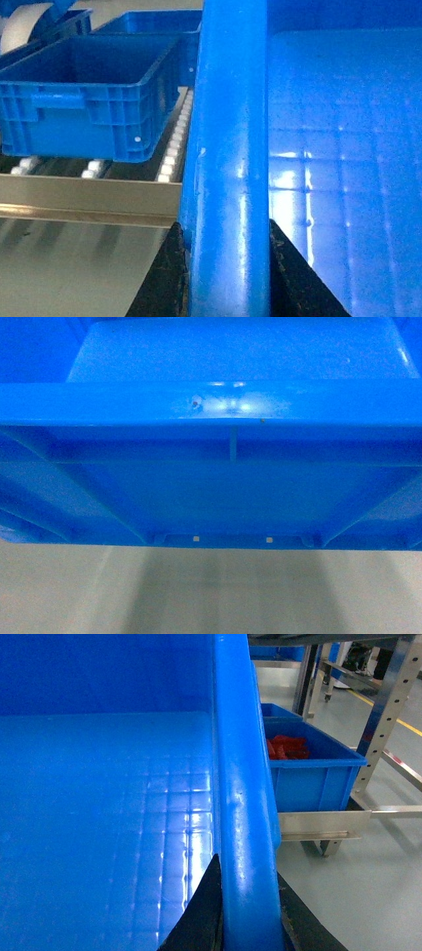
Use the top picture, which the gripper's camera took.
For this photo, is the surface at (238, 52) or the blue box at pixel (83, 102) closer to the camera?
surface at (238, 52)
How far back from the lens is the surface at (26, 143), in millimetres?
793
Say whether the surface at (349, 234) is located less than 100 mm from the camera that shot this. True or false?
false
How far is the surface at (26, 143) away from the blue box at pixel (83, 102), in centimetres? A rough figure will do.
17
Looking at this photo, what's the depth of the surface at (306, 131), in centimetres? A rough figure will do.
27
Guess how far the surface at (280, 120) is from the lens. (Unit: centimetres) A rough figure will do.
28
